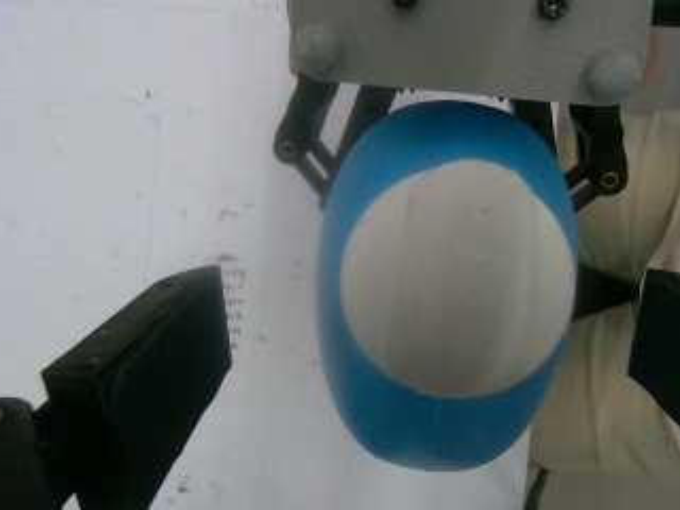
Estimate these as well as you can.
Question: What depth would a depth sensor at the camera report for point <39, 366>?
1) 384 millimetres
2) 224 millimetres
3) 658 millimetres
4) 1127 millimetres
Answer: 1

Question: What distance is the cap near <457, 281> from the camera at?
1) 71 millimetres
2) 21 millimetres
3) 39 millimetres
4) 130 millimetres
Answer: 1

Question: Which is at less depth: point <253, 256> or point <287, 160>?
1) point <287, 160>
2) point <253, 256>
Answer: 1

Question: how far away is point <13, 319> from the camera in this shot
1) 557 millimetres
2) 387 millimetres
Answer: 2

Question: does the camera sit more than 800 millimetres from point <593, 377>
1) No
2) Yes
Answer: 1

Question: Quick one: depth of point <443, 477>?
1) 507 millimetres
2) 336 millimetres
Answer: 2

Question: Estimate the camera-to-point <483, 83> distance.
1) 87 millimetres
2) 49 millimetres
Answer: 1

